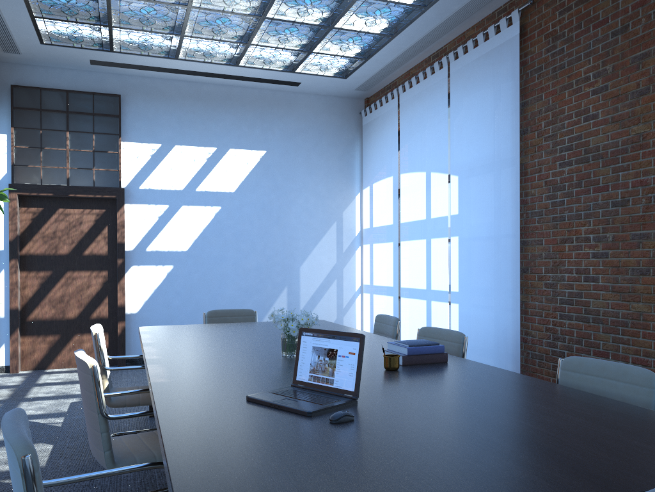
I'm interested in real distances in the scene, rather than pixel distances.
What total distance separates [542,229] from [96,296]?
577cm

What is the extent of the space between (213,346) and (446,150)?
12.8 feet

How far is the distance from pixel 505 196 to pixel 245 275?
13.6 feet

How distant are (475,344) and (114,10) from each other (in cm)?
514

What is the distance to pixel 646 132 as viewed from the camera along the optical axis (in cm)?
414

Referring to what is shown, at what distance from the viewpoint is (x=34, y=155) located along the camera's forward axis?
739 centimetres

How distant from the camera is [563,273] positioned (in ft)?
16.2

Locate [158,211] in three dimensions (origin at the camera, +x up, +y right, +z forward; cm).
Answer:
(80, -238, 796)

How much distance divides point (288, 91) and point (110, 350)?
4.56 meters

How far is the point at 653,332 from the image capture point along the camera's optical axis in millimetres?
4095

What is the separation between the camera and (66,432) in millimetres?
4684

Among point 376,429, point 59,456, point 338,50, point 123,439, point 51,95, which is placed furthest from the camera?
point 51,95

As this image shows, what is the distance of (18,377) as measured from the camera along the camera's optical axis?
278 inches

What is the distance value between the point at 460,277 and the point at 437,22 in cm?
279

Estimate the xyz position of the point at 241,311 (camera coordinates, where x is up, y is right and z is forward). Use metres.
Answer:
(-0.44, -0.89, 5.87)

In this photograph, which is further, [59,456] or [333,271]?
[333,271]

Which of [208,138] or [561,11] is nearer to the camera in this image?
[561,11]

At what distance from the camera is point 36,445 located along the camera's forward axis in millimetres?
4354

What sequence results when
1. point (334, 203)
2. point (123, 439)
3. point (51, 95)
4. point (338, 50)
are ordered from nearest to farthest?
point (123, 439) → point (338, 50) → point (51, 95) → point (334, 203)

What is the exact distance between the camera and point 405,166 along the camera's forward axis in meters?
7.54

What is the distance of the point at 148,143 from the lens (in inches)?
312

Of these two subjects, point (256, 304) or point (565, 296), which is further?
point (256, 304)

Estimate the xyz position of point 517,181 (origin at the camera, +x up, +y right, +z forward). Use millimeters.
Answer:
(825, 1807, 5383)
